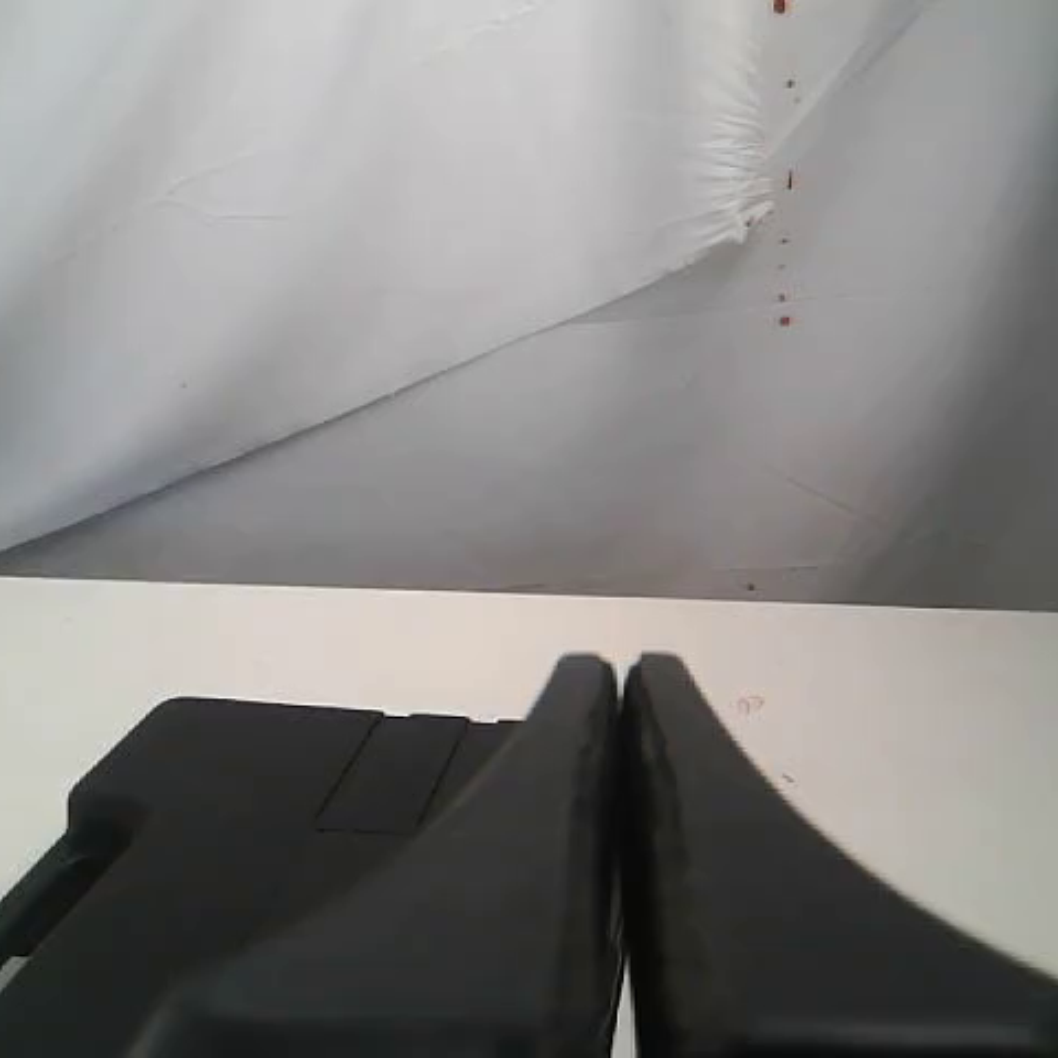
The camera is 299 mm above the table.
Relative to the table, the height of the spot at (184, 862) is 57 mm.
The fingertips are 228 mm off the table.
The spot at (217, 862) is 57 mm above the table.
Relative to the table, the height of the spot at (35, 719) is 0 mm.
